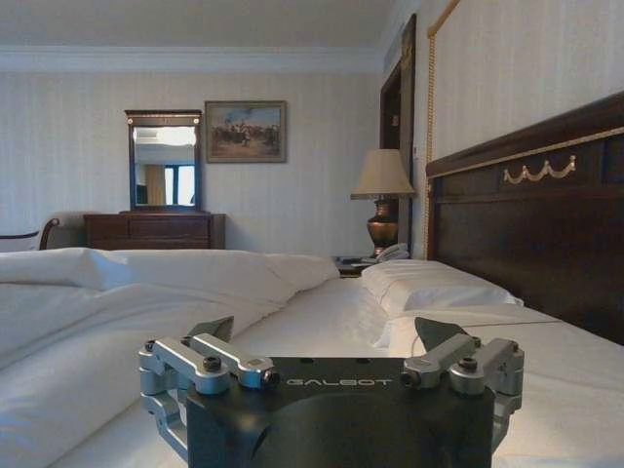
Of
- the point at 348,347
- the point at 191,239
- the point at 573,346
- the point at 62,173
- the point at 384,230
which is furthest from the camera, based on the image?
the point at 62,173

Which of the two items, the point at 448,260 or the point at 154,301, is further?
the point at 448,260

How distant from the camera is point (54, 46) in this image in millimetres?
3613

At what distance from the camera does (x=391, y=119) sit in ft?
11.772

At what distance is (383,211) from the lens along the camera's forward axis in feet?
8.327

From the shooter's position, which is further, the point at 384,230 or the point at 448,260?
the point at 384,230

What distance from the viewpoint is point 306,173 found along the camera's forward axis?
12.449 ft

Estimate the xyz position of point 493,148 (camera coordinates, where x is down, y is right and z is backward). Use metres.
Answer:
(-0.315, 0.665, -1.351)

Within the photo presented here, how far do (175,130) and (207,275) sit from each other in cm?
312.9

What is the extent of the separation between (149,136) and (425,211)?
280.3 cm

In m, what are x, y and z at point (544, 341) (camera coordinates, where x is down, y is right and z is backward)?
(0.203, 0.459, -0.731)

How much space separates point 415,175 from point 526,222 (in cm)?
137.7

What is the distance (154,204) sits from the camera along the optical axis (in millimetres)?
3785

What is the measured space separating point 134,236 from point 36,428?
121.11 inches

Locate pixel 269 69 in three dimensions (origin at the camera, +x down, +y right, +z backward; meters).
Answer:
(-1.632, -0.364, -3.710)

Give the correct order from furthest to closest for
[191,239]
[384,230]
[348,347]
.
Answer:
[191,239] → [384,230] → [348,347]

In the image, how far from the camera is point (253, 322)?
3.836 feet

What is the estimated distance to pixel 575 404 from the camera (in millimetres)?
497

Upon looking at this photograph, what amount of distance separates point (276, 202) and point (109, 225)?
1527 mm

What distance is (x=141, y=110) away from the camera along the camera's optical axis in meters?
3.689

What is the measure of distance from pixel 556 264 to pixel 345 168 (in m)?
2.865

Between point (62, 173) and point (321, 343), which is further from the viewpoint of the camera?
point (62, 173)

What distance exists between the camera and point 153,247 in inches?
132.08
